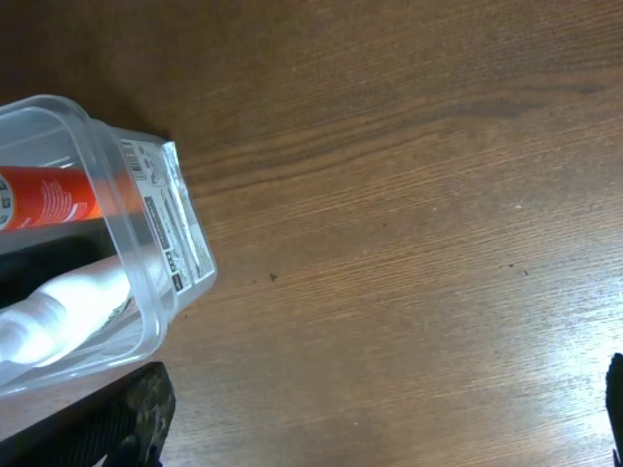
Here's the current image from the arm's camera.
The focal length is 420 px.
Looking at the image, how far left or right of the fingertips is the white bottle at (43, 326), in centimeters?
Just about 15.2 centimeters to the left.
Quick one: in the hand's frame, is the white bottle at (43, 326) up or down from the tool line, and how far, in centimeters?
Move the gripper 4.8 centimeters down.
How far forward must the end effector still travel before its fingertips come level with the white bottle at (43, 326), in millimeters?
About 83 millimeters along the axis.
